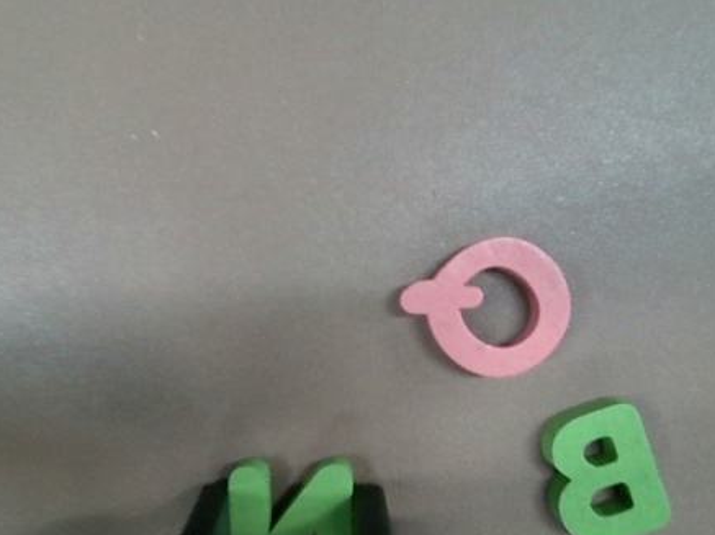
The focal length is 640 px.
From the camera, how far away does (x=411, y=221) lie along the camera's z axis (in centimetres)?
15.5

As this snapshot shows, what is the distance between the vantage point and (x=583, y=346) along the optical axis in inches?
6.11

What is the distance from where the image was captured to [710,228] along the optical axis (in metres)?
0.155

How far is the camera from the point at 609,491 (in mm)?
154

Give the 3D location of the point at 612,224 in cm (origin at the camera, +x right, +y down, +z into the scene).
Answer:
(6.2, -1.0, 15.5)

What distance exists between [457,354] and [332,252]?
1.51 inches

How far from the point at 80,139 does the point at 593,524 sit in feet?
0.507

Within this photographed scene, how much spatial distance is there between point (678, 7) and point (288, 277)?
11.4 centimetres

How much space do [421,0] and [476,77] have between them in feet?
0.076

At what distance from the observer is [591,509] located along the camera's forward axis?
14.8 centimetres

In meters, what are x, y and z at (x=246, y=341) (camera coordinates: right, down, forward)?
(-0.028, 0.018, 0.155)

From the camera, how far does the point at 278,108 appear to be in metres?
0.156

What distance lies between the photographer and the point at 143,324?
155 millimetres

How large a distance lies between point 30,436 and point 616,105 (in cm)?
16.6

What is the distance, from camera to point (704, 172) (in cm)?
15.5

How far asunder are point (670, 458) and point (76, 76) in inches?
6.85

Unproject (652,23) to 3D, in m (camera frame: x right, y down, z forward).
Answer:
(0.071, -0.059, 0.156)

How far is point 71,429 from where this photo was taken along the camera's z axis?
0.508 feet
